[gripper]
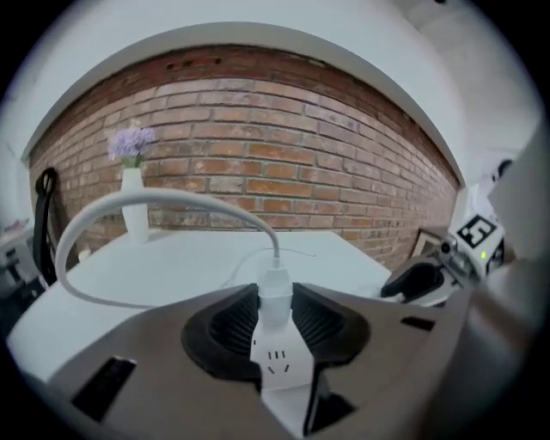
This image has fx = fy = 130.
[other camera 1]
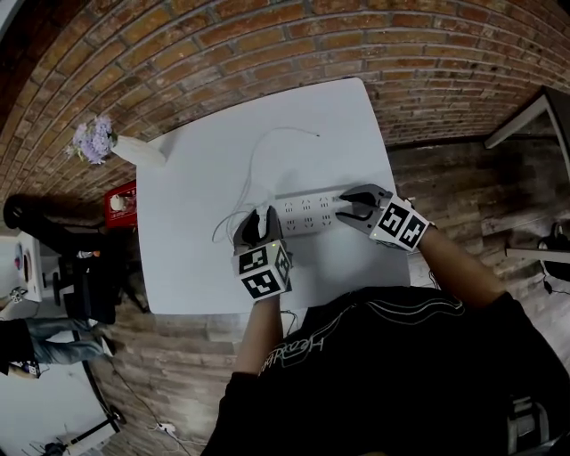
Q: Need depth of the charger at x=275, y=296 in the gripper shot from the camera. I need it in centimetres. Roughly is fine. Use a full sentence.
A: The camera is separated from the charger at x=275, y=296 in the gripper shot by 10 cm.
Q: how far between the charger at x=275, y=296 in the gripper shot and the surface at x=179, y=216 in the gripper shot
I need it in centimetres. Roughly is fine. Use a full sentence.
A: Measured point to point, the charger at x=275, y=296 in the gripper shot and the surface at x=179, y=216 in the gripper shot are 47 cm apart.
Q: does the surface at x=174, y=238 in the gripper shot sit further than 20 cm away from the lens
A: Yes.
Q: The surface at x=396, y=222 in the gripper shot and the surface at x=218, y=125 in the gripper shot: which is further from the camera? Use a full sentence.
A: Ranking the surface at x=396, y=222 in the gripper shot and the surface at x=218, y=125 in the gripper shot by depth, the farther comes out as the surface at x=396, y=222 in the gripper shot.
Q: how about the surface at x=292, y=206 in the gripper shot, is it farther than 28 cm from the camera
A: Yes.
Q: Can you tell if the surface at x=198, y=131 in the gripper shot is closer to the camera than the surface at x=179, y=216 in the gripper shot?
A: Yes.
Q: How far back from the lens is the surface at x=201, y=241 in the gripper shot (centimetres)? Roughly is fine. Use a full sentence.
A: The image puts the surface at x=201, y=241 in the gripper shot at a depth of 35 cm.
